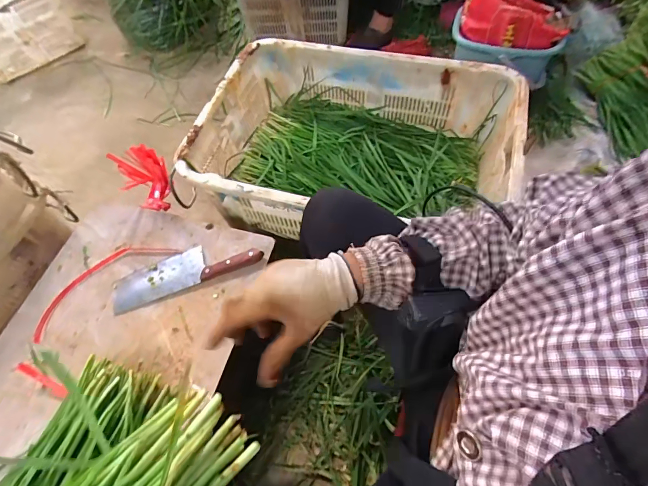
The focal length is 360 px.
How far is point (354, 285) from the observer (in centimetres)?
35.1

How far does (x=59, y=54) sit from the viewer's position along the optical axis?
1442 mm

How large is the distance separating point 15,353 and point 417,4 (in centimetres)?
162.7

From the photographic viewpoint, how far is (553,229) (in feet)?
0.940

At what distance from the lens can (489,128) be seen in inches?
35.87

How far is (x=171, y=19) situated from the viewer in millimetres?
1340

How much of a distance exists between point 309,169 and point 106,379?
1.978ft

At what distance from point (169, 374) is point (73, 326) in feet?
0.693

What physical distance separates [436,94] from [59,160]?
4.159ft

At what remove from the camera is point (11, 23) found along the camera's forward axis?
1.291 meters

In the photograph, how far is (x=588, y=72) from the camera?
47.23 inches

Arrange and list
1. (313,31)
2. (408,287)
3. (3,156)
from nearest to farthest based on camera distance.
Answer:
(408,287)
(3,156)
(313,31)

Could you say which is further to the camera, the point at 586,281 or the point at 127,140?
the point at 127,140

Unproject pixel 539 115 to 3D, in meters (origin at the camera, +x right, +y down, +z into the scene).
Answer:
(0.693, -0.412, 1.171)

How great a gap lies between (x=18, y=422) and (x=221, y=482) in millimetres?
526

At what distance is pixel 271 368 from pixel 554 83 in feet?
4.599

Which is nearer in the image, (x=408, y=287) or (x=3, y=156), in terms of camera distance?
(x=408, y=287)

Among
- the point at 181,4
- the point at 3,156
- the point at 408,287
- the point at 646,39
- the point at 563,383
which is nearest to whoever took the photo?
the point at 563,383

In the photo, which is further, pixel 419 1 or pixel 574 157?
pixel 419 1

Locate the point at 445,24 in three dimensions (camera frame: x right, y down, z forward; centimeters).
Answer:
(54.1, -97.4, 160.5)

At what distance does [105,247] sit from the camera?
70.8 cm

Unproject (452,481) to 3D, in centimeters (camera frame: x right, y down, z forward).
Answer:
(11.7, 21.8, 33.8)

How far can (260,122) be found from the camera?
0.952 meters
